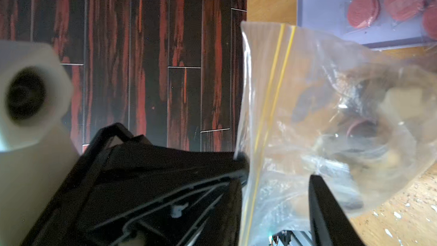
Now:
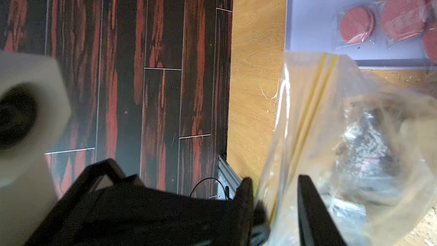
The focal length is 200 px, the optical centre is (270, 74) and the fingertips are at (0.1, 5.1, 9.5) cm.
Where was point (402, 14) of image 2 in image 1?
out of view
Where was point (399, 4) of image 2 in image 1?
out of view
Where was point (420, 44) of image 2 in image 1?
[420, 22]
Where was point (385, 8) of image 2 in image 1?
out of view
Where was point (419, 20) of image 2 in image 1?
out of view
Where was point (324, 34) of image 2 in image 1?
[333, 23]
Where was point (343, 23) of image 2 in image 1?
[350, 10]
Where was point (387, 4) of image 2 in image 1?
out of view
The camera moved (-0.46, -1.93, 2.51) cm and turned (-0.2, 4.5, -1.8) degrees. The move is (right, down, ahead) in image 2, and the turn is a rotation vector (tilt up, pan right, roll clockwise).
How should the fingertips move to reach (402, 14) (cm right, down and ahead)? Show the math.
Match in image 1: out of view, so can't triangulate
Depth by eye: about 20.0 cm
Right of the camera: about 13.2 cm
Down from the camera: about -5.5 cm
Offset = (right, down, depth) - fingertips = (13.2, -5.5, 20.0) - (0.1, 5.1, 9.5) = (13.1, -10.6, 10.5) cm
Between the fingers? no
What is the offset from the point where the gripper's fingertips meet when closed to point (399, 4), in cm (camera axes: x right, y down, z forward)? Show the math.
Match in image 1: out of view, so can't triangulate
Depth by eye: about 20.2 cm
Right of the camera: about 13.0 cm
Down from the camera: about -6.5 cm
Offset = (right, down, depth) - fingertips = (13.0, -6.5, 20.2) - (0.1, 5.1, 9.5) = (12.9, -11.6, 10.7) cm
Between the fingers? no
